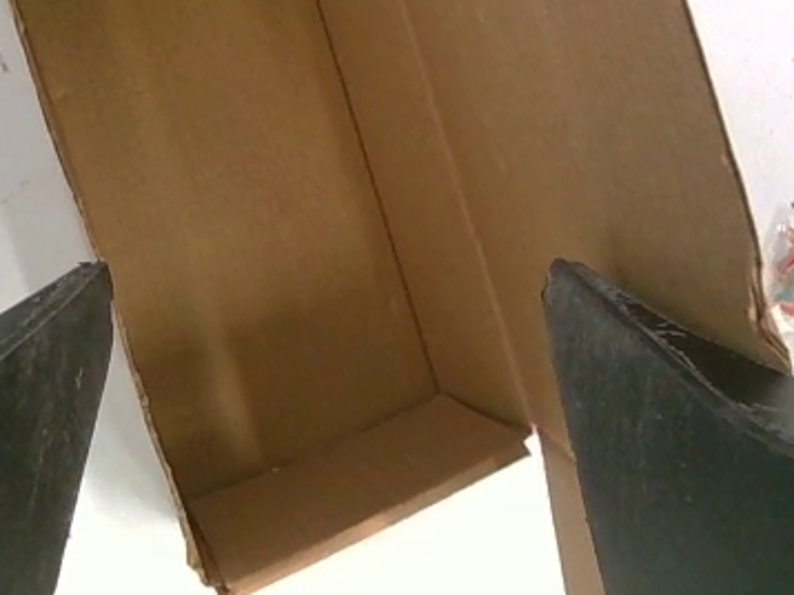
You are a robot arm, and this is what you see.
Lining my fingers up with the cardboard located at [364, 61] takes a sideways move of 0.013 meters right.
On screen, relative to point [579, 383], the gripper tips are higher.
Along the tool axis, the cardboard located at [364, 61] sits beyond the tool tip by 0.097 meters.
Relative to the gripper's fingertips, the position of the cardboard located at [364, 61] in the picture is higher.
